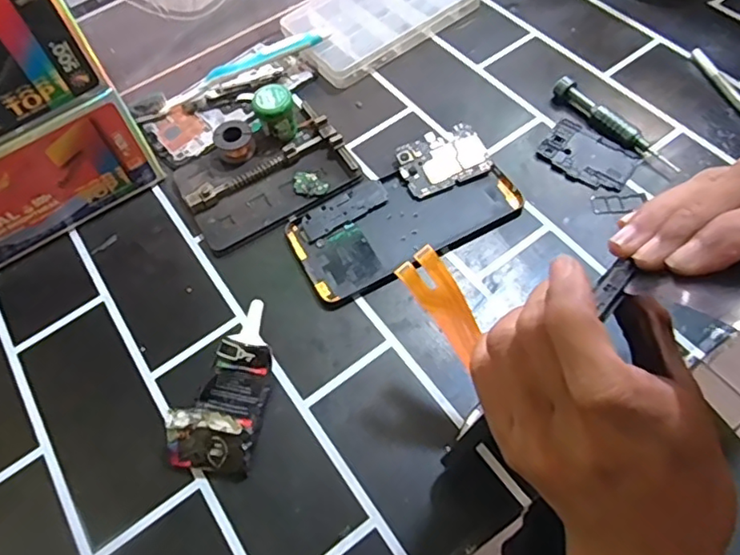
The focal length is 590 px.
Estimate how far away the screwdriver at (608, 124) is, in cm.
45.0
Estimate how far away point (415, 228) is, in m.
0.423
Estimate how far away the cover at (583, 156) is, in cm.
44.2
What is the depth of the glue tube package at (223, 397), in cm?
35.8
